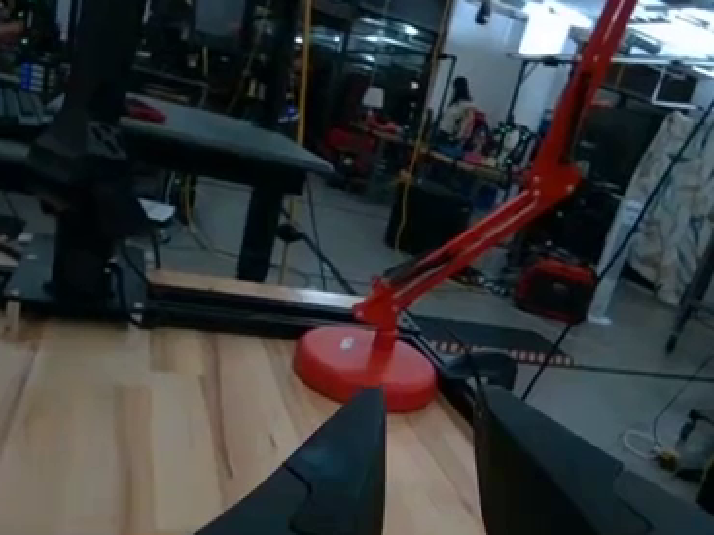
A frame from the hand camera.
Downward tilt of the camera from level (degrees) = 15
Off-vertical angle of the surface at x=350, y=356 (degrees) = 88
